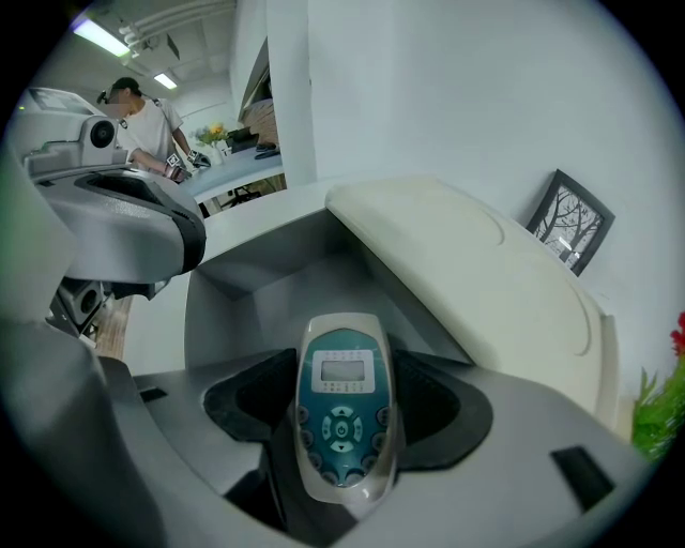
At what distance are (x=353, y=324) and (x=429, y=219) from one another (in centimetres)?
9.0

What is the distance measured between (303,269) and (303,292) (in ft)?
0.096

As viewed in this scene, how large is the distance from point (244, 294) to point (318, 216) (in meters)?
0.108

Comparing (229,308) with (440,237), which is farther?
(229,308)

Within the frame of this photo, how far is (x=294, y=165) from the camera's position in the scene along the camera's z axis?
473 millimetres

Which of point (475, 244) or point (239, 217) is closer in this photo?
point (475, 244)

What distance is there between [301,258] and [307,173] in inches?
14.33

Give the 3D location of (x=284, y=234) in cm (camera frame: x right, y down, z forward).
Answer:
(-5.1, -3.3, 13.2)

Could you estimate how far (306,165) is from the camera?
1.275ft

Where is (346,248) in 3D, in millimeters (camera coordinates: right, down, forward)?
(3, -27, 181)

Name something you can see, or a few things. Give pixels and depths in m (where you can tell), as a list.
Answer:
- remote control (343, 429)
- cream lid (471, 269): 0.079 m
- grey box (269, 273): 0.151 m

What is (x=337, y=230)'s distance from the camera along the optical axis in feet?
0.516

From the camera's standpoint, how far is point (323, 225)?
0.145m

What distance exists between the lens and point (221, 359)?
0.096 m

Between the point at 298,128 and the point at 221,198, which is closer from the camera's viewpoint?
the point at 298,128

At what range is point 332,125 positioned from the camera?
288 mm

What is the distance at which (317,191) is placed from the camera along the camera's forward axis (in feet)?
1.040

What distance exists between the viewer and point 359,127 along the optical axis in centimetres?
31.4
